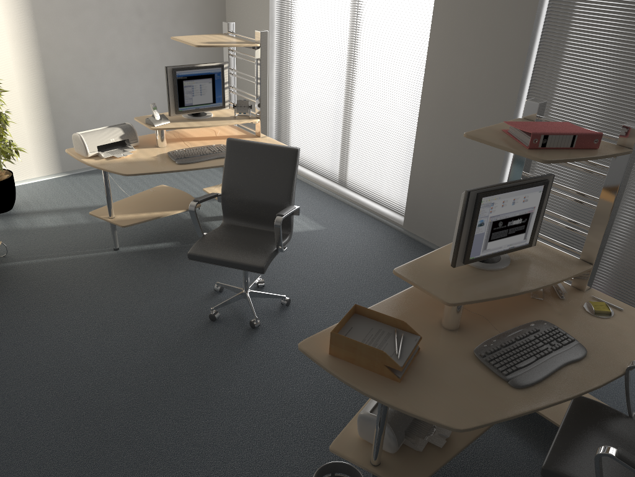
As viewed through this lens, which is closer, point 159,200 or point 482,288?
point 482,288

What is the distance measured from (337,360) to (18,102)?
4306 millimetres

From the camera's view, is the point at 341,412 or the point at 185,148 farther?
the point at 185,148

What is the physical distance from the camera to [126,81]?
218 inches

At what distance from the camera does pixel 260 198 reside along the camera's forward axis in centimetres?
353

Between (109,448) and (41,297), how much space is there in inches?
58.2

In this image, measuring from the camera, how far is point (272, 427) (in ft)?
9.24

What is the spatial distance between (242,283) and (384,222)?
5.10ft

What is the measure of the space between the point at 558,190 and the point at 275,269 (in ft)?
6.77

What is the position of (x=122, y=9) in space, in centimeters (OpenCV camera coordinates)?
(-186, -218, 525)

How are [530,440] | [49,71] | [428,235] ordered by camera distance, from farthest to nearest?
[49,71] > [428,235] > [530,440]

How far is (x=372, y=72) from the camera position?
4672mm

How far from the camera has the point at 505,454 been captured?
274 centimetres

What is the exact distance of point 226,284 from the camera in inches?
148

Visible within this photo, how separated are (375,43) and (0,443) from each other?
379cm

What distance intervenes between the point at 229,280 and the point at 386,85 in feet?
6.78

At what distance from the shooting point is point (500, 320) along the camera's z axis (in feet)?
8.16

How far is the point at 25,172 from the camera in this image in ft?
17.3

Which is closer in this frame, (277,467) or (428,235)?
(277,467)

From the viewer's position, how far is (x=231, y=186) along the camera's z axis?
11.7 feet

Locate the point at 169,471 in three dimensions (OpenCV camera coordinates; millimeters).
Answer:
(-687, 1081, 2554)

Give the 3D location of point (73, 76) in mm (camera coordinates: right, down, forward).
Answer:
(-2309, -1534, 5203)

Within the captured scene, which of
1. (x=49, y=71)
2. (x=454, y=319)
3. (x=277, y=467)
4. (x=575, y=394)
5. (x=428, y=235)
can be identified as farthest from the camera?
(x=49, y=71)
